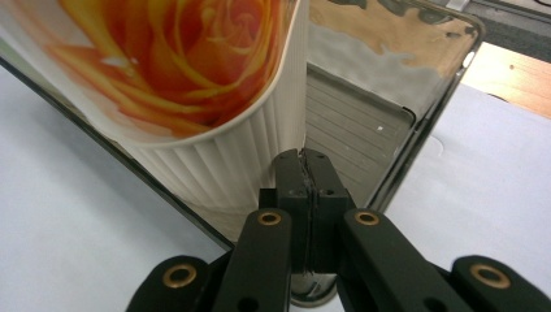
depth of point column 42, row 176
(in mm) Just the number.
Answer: 197
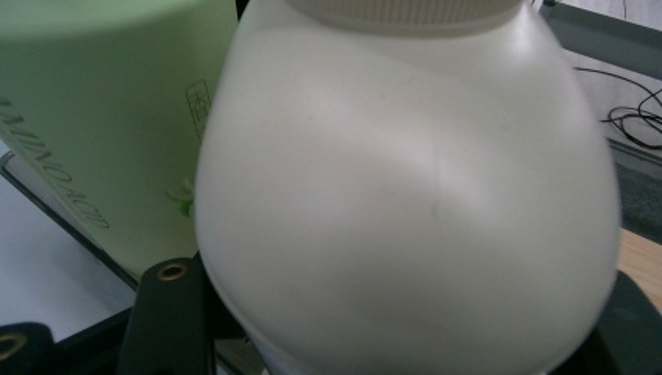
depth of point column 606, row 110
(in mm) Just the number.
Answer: 1512
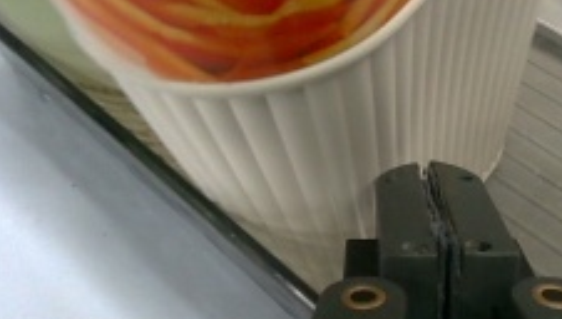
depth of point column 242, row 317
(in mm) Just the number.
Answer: 175
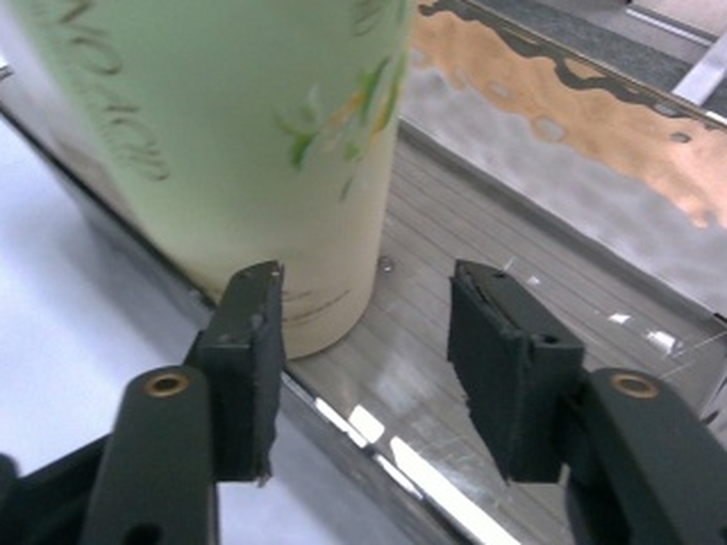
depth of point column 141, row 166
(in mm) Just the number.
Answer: 95
